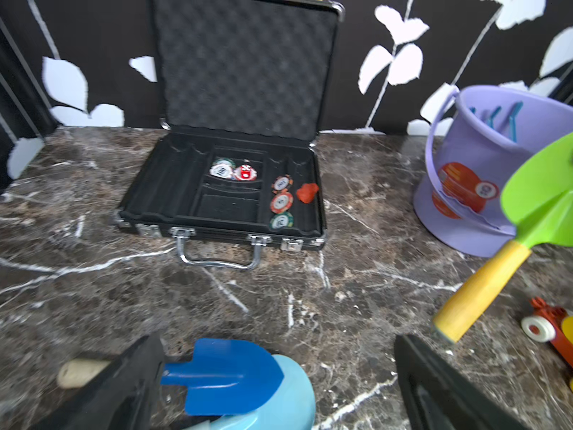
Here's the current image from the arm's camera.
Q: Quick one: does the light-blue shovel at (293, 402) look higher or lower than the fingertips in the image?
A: lower
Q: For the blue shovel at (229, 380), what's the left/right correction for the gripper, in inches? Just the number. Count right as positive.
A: -1.8
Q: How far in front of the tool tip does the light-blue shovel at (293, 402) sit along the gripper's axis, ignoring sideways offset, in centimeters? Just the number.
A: 6.7
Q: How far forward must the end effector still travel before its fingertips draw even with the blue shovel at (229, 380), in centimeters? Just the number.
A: 7.8
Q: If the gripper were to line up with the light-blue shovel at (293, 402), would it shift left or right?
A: right
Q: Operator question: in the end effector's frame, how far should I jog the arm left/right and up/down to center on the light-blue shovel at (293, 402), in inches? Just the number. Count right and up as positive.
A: 0.6, -6.9
